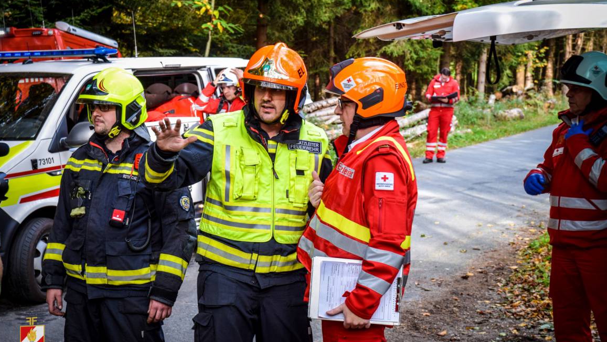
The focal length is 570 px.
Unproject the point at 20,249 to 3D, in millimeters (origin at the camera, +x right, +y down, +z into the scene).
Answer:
(-2643, 733, 5305)

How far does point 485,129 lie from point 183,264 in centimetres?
1794

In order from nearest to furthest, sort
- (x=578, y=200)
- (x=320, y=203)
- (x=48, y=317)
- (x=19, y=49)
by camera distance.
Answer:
(x=320, y=203), (x=578, y=200), (x=48, y=317), (x=19, y=49)

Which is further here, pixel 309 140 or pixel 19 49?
pixel 19 49

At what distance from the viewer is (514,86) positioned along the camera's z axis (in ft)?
98.6

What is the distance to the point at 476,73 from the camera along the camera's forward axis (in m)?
40.4

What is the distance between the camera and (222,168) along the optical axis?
3111 mm

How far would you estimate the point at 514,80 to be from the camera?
37022 millimetres

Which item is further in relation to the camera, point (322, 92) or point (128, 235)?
point (322, 92)

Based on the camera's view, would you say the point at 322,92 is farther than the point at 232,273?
Yes

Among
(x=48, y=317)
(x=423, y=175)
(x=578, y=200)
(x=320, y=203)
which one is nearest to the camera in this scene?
(x=320, y=203)

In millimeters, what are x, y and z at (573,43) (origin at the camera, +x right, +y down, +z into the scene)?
(15264, -7217, 32118)

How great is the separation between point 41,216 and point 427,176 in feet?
25.4

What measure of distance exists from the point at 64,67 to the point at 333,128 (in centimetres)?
901

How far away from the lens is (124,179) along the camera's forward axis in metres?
3.16

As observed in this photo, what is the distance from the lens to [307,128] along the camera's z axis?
3.39 m

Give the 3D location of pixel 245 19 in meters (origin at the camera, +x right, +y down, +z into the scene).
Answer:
(-1.58, -4.11, 15.37)

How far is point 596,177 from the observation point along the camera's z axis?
346 cm

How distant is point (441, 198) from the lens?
9.74 metres

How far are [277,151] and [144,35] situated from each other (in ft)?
38.4

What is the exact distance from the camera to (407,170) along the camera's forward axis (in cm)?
272

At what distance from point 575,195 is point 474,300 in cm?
231

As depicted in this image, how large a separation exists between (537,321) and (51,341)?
167 inches
